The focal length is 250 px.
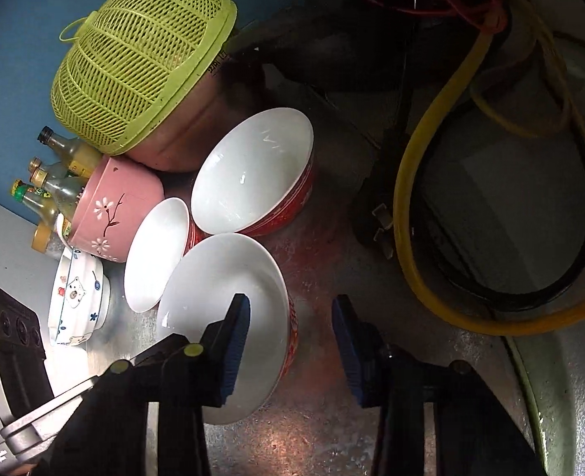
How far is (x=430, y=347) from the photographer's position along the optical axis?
11.3 cm

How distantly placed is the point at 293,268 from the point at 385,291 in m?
0.07

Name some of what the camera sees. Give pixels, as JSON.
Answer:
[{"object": "blue wall", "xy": [11, 41]}]

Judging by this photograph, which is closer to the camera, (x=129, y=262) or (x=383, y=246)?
(x=383, y=246)

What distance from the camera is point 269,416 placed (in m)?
0.14

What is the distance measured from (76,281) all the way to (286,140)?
34.0 centimetres

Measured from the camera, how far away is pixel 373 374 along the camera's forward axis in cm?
7.0

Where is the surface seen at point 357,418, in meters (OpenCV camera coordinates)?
(0.038, 0.104, 0.115)

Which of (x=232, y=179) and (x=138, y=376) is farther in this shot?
(x=232, y=179)

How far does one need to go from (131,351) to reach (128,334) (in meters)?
0.03

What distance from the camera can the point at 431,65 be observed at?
119mm

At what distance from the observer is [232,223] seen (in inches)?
7.50

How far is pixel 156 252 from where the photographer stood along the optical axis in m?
0.23

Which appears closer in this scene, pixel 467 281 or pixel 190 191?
pixel 467 281

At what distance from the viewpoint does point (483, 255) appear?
107mm

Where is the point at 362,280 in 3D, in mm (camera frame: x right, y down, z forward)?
(43, 26, 149)

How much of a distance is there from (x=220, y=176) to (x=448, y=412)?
0.21 m

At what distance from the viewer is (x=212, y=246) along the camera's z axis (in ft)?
0.50
